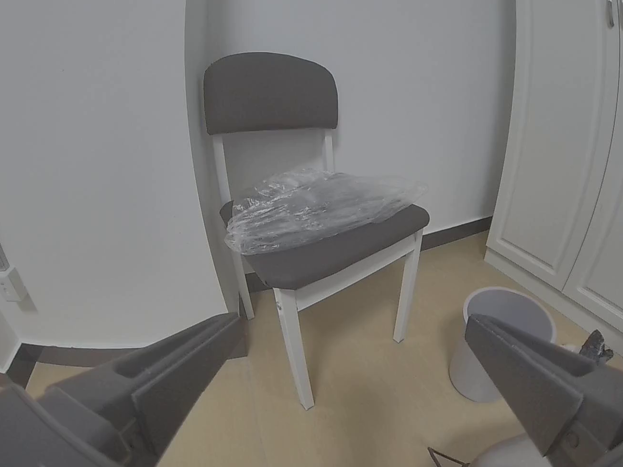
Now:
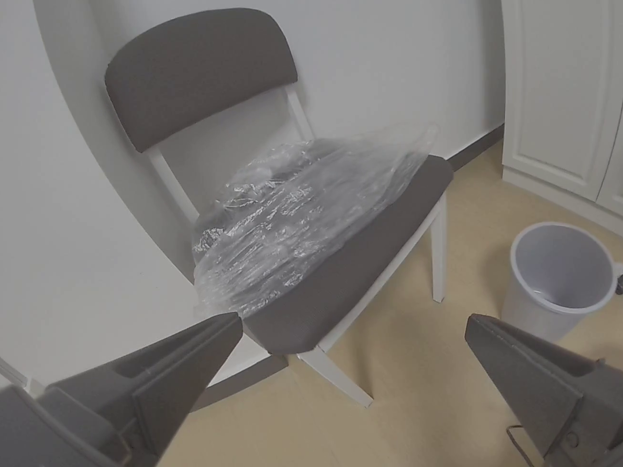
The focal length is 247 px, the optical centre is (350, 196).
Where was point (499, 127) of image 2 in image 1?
[491, 214]
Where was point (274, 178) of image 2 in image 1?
[299, 187]
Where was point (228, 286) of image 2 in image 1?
[253, 231]
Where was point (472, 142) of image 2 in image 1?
[465, 222]
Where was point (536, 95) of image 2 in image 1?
[524, 189]
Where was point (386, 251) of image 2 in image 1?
[364, 248]
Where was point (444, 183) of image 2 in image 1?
[421, 223]
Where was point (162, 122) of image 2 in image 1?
[233, 119]
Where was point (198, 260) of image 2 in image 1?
[236, 214]
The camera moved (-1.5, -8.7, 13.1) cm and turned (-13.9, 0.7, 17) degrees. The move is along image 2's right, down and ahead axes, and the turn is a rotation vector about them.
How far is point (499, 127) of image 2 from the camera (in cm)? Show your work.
Match in image 1: (491, 214)
Lens distortion: too large to triangulate
Estimated depth ≈ 120.7 cm
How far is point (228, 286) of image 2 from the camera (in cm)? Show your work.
Match in image 1: (253, 231)
Lens distortion: too large to triangulate
Estimated depth ≈ 23.8 cm
